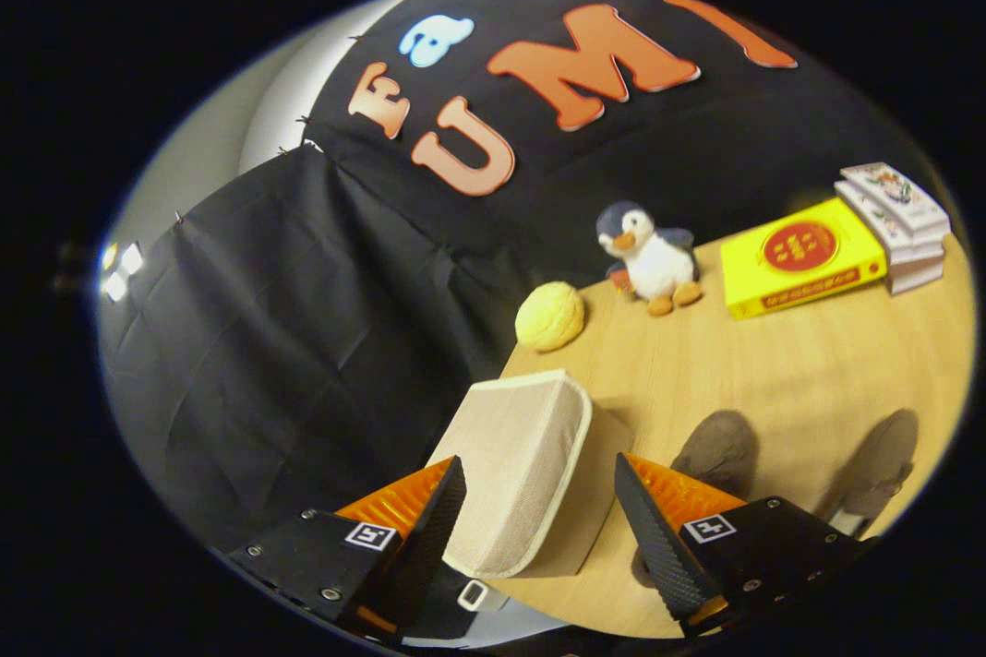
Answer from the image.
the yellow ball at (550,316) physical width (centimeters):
14.9
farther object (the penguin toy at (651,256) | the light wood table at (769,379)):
penguin toy
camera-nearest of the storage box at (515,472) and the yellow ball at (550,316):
storage box
